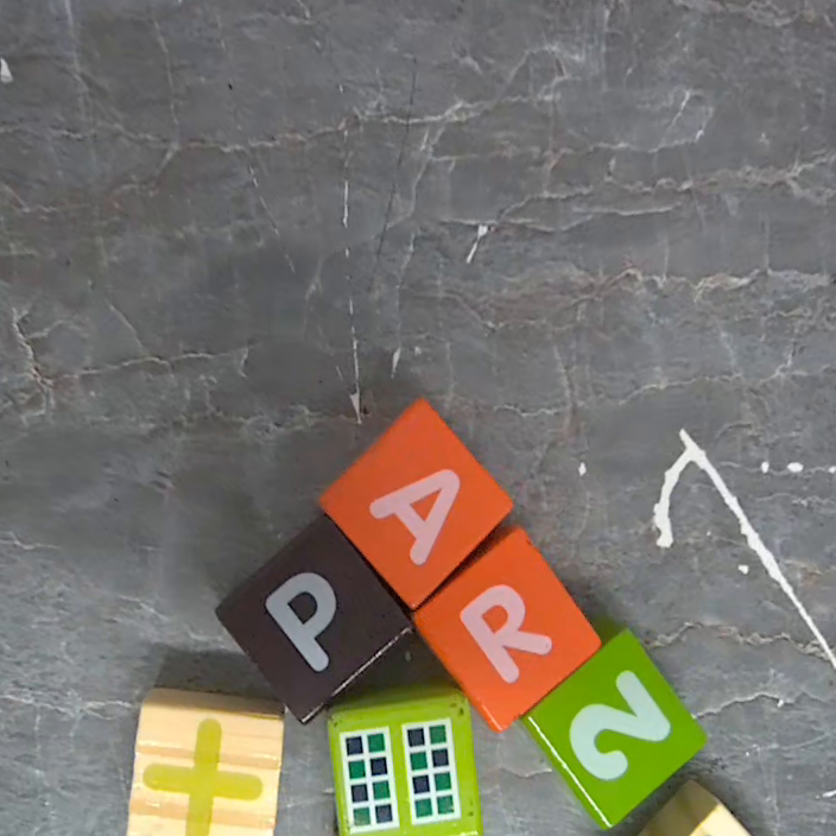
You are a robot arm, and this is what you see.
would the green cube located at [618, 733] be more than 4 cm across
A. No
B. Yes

A. No

